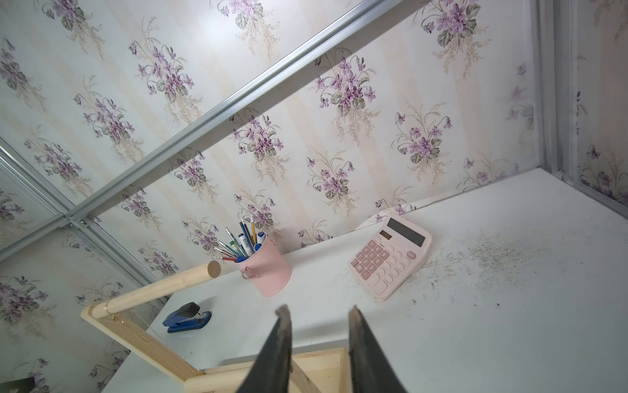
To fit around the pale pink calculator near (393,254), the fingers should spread 15 cm.
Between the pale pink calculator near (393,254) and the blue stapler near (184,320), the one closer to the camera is the pale pink calculator.
